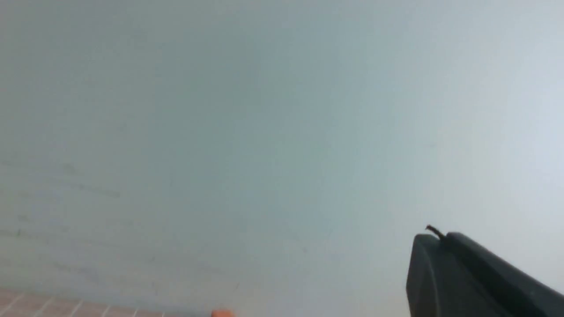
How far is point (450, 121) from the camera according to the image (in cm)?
57.6

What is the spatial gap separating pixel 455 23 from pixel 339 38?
0.517 ft

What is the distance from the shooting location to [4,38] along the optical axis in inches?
19.58

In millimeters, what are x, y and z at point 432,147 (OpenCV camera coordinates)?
(217, -23, 586)

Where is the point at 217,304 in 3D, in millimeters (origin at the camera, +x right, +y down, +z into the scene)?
(-108, 228, 647)

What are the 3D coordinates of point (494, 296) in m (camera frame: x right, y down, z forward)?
(0.046, 0.029, 0.087)

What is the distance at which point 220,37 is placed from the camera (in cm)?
51.4

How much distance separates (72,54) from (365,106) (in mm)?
389

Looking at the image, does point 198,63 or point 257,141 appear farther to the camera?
point 257,141

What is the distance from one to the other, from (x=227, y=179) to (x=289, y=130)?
0.378 feet

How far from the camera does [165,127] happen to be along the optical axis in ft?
1.786

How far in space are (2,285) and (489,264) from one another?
718 mm

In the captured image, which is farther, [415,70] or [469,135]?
[469,135]

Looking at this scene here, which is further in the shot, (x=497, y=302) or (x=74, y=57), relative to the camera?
(x=74, y=57)

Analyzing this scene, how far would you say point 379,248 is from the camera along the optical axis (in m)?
0.636

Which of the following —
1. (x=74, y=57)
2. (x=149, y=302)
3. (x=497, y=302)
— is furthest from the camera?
(x=149, y=302)

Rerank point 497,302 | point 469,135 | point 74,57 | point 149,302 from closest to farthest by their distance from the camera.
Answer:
point 497,302 → point 74,57 → point 469,135 → point 149,302

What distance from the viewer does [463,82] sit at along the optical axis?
55.9 centimetres

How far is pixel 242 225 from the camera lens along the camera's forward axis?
0.603 metres

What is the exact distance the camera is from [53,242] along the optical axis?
58.8 cm

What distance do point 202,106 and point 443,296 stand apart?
1.597 ft

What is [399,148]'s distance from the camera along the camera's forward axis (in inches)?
22.92

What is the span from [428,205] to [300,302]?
259 mm
